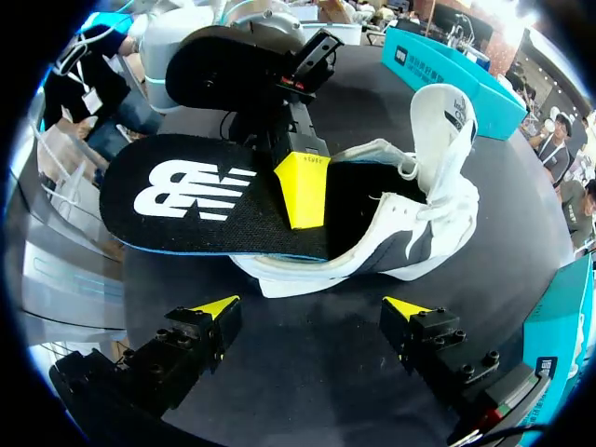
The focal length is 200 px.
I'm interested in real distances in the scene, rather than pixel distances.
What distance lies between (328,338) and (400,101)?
18.11 inches

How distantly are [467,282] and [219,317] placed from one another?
0.917ft

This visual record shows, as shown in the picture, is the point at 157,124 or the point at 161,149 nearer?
the point at 161,149

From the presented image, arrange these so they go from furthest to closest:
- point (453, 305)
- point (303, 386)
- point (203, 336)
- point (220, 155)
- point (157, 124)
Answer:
point (157, 124), point (453, 305), point (303, 386), point (220, 155), point (203, 336)

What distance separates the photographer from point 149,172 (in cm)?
6.1

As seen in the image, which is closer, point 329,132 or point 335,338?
point 335,338

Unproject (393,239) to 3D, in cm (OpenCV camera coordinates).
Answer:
(5.5, 0.7, 12.3)

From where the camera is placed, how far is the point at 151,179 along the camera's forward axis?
0.06m

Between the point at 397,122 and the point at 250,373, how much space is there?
0.44 metres

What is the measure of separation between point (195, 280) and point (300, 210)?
187mm

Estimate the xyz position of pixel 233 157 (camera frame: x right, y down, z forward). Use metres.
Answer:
(-0.040, -0.036, 0.090)

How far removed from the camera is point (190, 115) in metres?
0.33

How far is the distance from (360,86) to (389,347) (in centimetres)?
49.0

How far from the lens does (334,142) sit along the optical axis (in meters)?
0.28

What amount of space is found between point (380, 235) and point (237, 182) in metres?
0.09

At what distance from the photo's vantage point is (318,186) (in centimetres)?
10.0

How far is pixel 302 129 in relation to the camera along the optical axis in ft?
0.32

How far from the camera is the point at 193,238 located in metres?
0.07

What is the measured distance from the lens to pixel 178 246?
0.06m

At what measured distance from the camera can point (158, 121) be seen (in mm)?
341

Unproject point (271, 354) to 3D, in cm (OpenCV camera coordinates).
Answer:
(-4.2, 13.3, 17.5)

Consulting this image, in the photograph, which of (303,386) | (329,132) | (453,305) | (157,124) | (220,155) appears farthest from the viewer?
(157,124)

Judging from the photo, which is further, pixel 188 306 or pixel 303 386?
pixel 188 306
